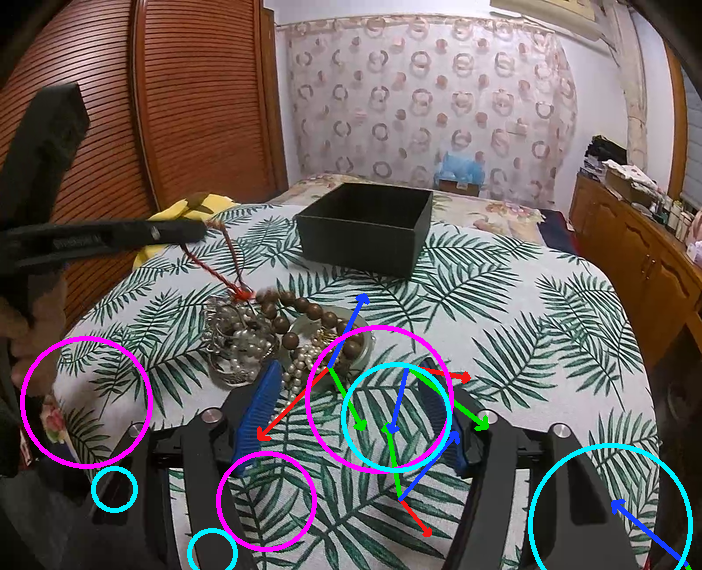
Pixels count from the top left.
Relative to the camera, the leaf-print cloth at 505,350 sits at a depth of 19.1 cm.
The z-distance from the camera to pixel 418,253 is 27.7 cm.
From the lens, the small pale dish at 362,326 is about 21.1 cm away.
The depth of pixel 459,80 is 136.7 cm.
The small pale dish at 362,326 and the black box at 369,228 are 9.6 cm apart.
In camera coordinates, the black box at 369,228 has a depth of 24.8 cm.
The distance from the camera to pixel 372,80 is 156.7 cm.
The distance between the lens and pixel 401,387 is 17.8 cm.
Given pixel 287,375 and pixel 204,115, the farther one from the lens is pixel 204,115.
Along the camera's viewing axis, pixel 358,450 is 14.4 cm out.
